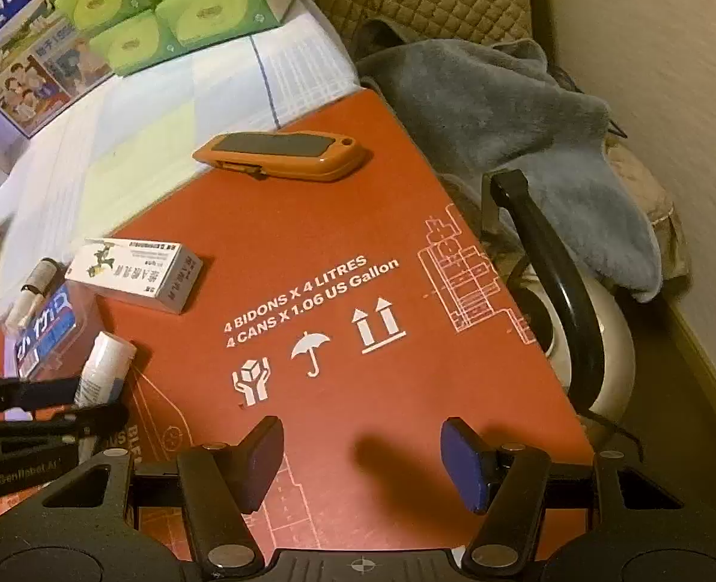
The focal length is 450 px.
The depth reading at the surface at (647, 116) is 60.1 cm.
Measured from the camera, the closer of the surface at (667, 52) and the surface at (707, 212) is the surface at (667, 52).
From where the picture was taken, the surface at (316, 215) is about 27.7 cm away.
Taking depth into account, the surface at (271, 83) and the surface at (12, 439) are 34.4 cm apart.
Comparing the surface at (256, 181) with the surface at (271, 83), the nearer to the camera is the surface at (256, 181).
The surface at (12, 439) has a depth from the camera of 15.5 cm.
